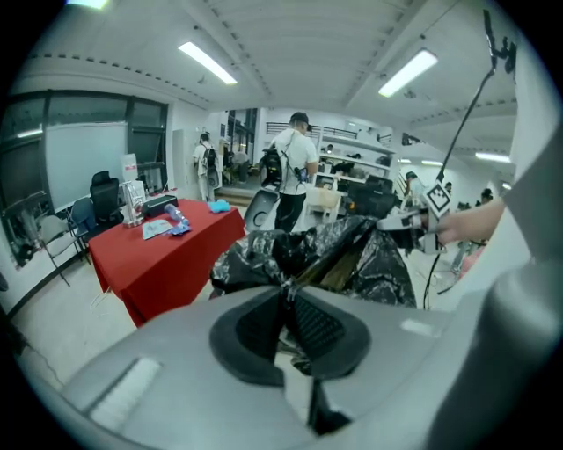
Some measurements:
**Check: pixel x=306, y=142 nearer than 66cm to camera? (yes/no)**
No.

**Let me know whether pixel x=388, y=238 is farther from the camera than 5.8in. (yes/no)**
Yes.

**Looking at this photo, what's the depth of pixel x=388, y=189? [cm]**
122.0cm.

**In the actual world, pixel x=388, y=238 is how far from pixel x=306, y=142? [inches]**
45.6in.

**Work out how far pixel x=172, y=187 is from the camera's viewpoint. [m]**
2.613m.

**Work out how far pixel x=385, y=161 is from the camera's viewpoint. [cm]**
265.1cm.

